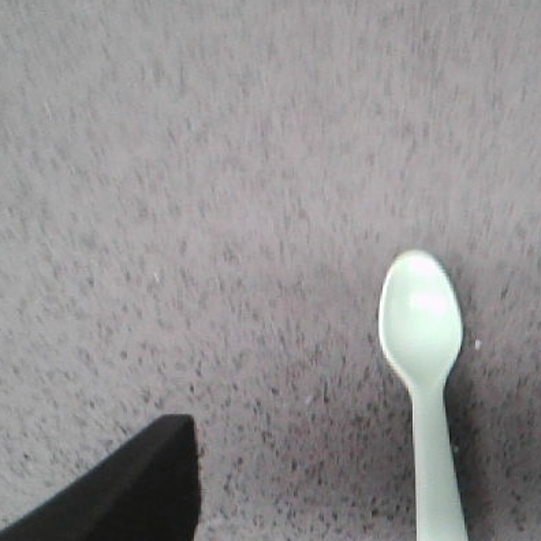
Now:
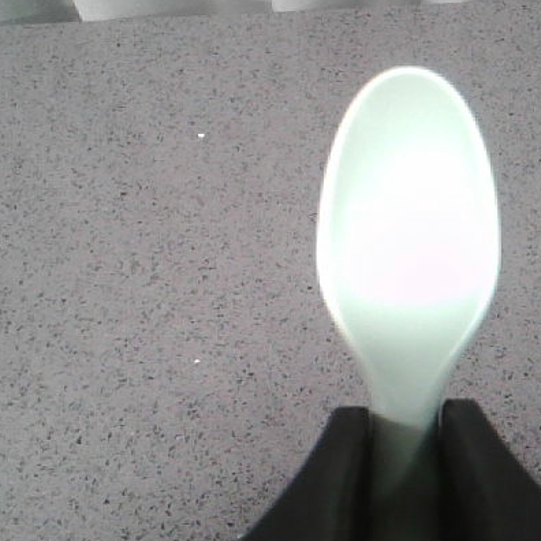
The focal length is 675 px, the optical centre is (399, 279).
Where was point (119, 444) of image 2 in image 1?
[140, 287]
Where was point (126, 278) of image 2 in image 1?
[148, 83]
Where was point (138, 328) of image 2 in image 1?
[163, 147]
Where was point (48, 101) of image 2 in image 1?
out of view
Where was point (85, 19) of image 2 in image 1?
out of view
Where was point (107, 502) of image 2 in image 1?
[126, 354]
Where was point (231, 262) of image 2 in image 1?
[279, 68]
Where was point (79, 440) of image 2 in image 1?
[93, 279]
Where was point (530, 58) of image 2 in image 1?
out of view
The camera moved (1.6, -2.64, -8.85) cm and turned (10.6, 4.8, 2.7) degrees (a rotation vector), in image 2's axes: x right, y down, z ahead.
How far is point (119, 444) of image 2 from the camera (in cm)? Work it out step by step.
In image 1: (140, 287)
Lens distortion: small
With the camera's turn undone = (140, 287) rotated by (-10.6, -4.8, -2.7) degrees = (70, 431)
Shift in x = 70 - 119 = -49 px
Pixels from centre = 70 - 399 = -329 px
Depth = (focal length * move right - pixels from centre * move ahead) / shift = (675 * 1.6 - (-329) * (-8.85)) / (-49) = (1080 - 2911.65) / (-49) = -1831.65 / (-49) = 37.4 cm
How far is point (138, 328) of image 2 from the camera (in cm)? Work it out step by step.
In image 1: (163, 147)
Lens distortion: small
With the camera's turn undone = (163, 147) rotated by (-10.6, -4.8, -2.7) degrees = (99, 284)
Shift in y = 284 - 328 = -44 px
Pixels from centre = 284 - 279 = 5 px
Depth = (focal length * move down - pixels from centre * move ahead) / shift = (675 * (-2.64) - 5 * (-8.85)) / (-44) = (-1782 - (-44.25)) / (-44) = -1737.75 / (-44) = 39.5 cm
